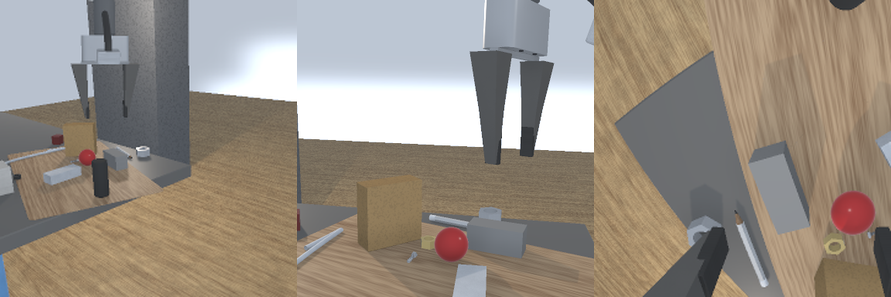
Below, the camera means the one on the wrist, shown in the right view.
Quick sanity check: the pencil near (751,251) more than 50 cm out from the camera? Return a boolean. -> false
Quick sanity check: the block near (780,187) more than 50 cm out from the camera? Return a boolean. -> false
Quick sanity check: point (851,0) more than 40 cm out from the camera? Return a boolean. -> false
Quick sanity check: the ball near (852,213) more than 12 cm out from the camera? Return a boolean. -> true
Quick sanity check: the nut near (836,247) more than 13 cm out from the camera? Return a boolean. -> true
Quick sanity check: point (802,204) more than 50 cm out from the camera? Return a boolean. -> false
